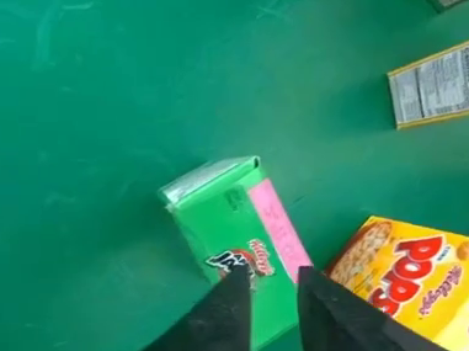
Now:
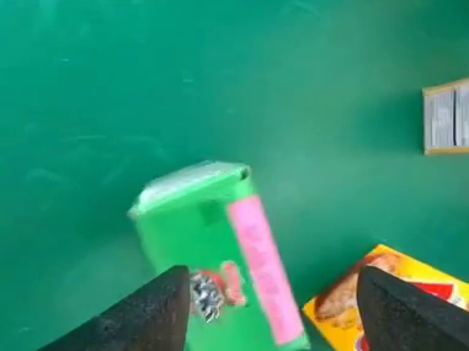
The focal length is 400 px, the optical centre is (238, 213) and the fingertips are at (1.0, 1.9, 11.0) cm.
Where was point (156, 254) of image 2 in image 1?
[195, 242]
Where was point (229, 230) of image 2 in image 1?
[252, 212]
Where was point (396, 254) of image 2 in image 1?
[387, 221]
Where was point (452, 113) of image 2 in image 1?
[416, 89]
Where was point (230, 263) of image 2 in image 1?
[256, 241]
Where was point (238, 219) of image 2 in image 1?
[257, 202]
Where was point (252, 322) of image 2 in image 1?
[281, 287]
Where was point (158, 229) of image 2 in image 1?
[193, 219]
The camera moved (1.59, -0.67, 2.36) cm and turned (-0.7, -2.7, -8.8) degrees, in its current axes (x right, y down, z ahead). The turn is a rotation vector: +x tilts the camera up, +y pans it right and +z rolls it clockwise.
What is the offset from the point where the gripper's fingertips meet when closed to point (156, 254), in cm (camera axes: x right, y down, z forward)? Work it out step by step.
Match in image 1: (195, 242)
Lens distortion: small
Corrected for the turn = (195, 242) rotated by (0.7, 2.7, 8.8) degrees = (210, 232)
Disparity in x = 210 - 156 = 54 px
Pixels from centre = 210 - 238 = -28 px
Depth = (focal length * move right - pixels from centre * move ahead) / disparity = (400 * 1.59 - (-28) * 2.36) / 54 = (636 - (-66.08)) / 54 = 702.08 / 54 = 13.0 cm
Right of the camera = (x - centre x) * depth / focal length = (156 - 238) * 13.0 / 400 = -2.7 cm
Down from the camera = (y - centre y) * depth / focal length = (254 - 213) * 13.0 / 400 = 1.3 cm
Offset = (right, down, depth) - fingertips = (-2.7, 1.3, 13.0) - (1.0, 1.9, 11.0) = (-3.7, -0.6, 2.0) cm
Is that point where the fingertips would close? no
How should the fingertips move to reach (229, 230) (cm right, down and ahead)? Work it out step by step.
Match in image 1: (252, 212)
Lens distortion: small
Corrected for the turn = (252, 212) rotated by (0.7, 2.7, 8.8) degrees = (271, 211)
Disparity in x = 271 - 229 = 42 px
Pixels from centre = 271 - 238 = 33 px
Depth = (focal length * move right - pixels from centre * move ahead) / disparity = (400 * 1.59 - 33 * 2.36) / 42 = (636 - 77.88) / 42 = 558.12 / 42 = 13.3 cm
Right of the camera = (x - centre x) * depth / focal length = (229 - 238) * 13.3 / 400 = -0.3 cm
Down from the camera = (y - centre y) * depth / focal length = (230 - 213) * 13.3 / 400 = 0.6 cm
Offset = (right, down, depth) - fingertips = (-0.3, 0.6, 13.3) - (1.0, 1.9, 11.0) = (-1.3, -1.3, 2.3) cm
Is that point where the fingertips would close? no
